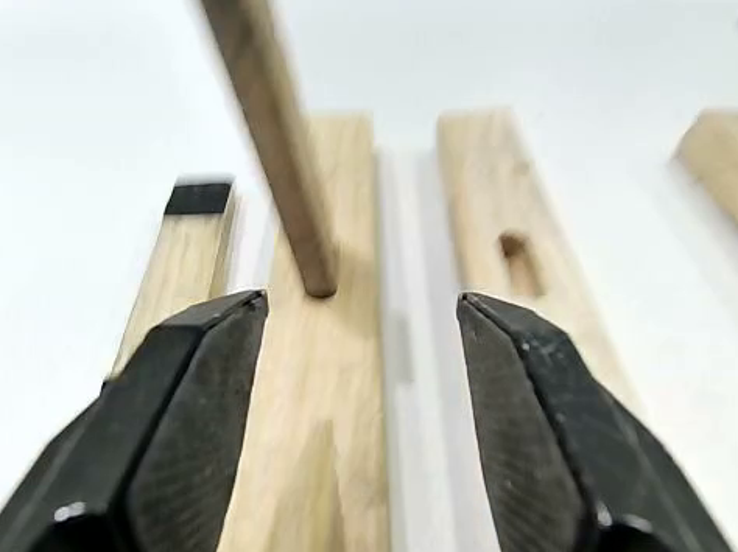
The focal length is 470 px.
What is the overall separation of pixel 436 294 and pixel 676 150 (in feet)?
0.513

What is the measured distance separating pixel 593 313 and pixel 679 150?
139mm

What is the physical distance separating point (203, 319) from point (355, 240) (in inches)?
3.76

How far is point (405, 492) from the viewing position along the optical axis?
125mm

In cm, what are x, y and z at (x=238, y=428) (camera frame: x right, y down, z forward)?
(-2.4, 2.8, 8.6)

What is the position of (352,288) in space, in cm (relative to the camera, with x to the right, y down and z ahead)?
(-0.5, 0.4, 15.3)

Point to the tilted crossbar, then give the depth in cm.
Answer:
(271,118), 9.6 cm

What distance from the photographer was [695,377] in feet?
0.485

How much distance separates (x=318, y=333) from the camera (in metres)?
0.143

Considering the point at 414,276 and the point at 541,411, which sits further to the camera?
the point at 414,276

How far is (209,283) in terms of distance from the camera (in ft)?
0.543

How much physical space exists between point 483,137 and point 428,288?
81 millimetres

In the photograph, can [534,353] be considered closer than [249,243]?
Yes

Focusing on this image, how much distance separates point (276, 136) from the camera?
100 millimetres

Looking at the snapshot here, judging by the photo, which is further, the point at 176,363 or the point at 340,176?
the point at 340,176

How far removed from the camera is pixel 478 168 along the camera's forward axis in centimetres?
19.6

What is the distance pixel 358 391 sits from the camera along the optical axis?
129 mm

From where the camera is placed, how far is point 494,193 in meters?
0.184
